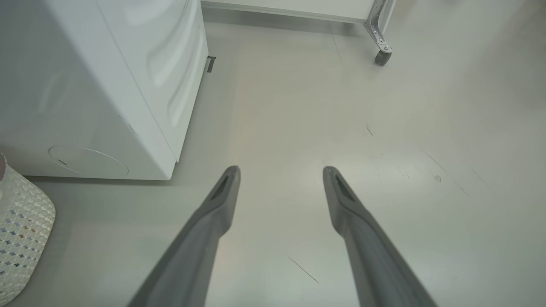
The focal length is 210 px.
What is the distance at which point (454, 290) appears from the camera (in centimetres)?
36.7

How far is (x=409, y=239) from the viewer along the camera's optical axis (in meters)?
0.42

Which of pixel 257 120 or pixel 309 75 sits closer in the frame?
pixel 257 120

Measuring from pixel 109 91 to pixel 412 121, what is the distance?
72.1 cm

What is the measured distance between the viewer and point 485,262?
15.70 inches

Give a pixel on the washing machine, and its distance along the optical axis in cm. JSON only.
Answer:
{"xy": [107, 85], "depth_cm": 22.5}

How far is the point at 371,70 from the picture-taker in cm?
75.4

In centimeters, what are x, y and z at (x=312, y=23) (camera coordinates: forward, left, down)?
(93.5, -19.2, -65.8)

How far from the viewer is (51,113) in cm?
24.5

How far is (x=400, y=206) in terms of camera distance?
458 mm

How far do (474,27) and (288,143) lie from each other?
1.52 metres

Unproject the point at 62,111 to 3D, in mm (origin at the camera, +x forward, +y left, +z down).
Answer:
(243, 251, -69)

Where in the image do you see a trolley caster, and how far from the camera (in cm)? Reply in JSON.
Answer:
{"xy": [381, 57], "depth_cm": 75.2}

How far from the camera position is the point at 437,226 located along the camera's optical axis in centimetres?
43.6

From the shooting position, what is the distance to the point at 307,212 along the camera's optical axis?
1.424 feet

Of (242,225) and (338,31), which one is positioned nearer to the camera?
(242,225)

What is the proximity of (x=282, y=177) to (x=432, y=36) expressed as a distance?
45.81 inches

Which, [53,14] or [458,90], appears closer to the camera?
[53,14]

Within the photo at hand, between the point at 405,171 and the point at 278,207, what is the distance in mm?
337
